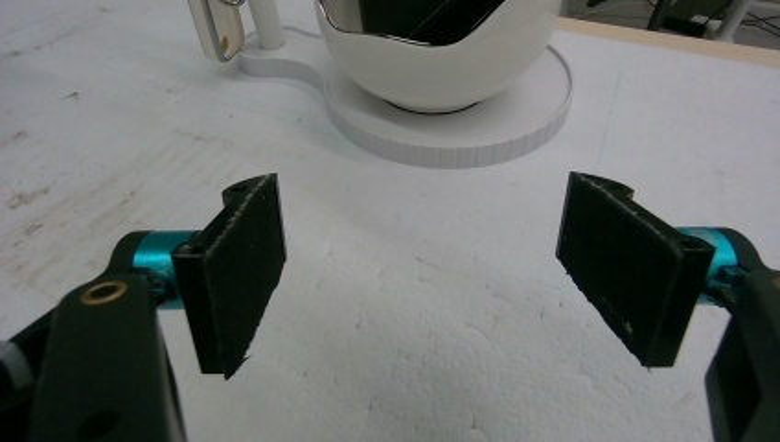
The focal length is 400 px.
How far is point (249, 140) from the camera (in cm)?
25.2
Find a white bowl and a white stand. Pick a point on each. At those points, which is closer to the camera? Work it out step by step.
White bowl: pixel (431, 78), depth ≈ 19.6 cm
White stand: pixel (477, 137), depth ≈ 22.7 cm
Depths: 19.6 < 22.7
Answer: white bowl
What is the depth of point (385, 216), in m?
0.207
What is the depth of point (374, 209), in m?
0.211
